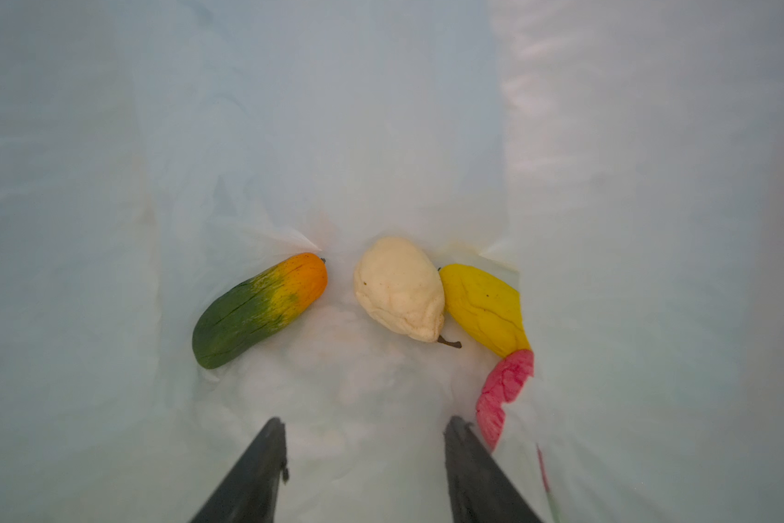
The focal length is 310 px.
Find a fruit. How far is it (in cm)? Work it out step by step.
Location: (266, 301)
Endpoints: (242, 282), (273, 333)
Span in the image = √((273 − 242)² + (333 − 282)²) = 60 px
Real span ≈ 5.0 cm
Depth = focal length × real span / span in the image = 310 × 5.0 / 60 = 25.8 cm
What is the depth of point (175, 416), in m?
0.249
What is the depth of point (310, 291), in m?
0.277
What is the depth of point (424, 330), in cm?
24.8
